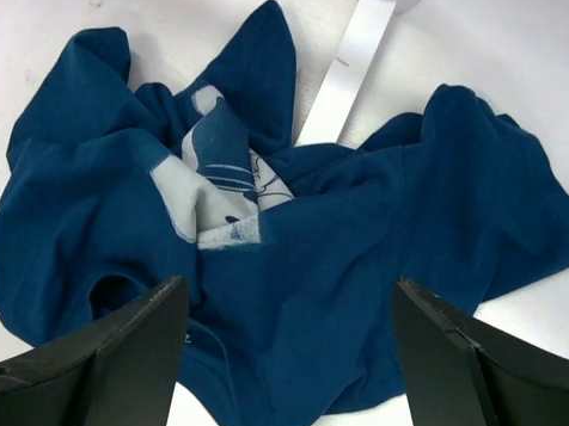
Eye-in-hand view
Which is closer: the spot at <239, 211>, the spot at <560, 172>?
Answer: the spot at <239, 211>
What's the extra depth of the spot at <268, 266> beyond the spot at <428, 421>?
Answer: 206 mm
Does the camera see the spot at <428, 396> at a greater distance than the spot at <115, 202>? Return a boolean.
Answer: false
